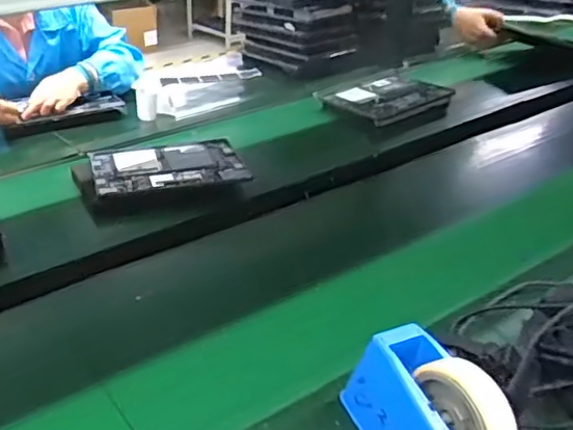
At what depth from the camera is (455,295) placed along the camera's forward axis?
0.959 meters

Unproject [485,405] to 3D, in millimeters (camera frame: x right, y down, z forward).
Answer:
(148, 149, 496)

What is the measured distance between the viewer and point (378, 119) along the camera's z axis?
1225mm

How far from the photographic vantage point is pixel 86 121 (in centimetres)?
112.6

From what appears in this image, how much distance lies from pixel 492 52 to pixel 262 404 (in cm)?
135.9

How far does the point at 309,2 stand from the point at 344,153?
37.5 centimetres

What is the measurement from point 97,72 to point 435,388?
3.148 ft

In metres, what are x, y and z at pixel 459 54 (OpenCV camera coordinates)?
(0.453, -0.443, 1.750)

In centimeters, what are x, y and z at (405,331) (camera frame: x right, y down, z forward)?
(10.3, 10.8, 57.2)

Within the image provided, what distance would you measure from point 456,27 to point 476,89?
246 mm

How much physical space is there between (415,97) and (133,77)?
0.625 meters

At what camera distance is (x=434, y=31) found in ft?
5.828

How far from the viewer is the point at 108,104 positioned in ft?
3.908

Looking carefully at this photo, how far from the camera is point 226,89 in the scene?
1.426 m

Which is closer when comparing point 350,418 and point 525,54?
point 350,418

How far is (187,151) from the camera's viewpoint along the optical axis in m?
1.022

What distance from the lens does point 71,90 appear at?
1135 mm

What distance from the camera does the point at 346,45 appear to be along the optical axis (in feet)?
5.001

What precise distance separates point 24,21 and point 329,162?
0.744 m
